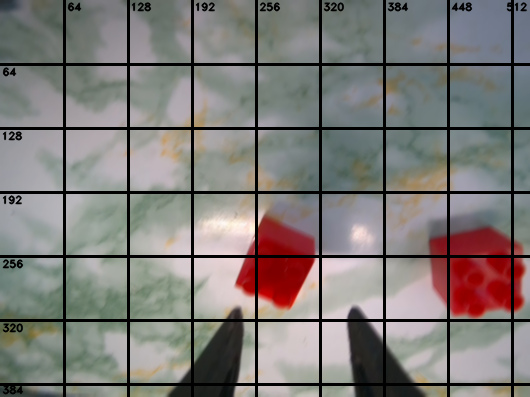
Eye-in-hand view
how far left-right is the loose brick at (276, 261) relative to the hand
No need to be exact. left by 7 millimetres
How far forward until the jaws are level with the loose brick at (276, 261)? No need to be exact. 19 millimetres
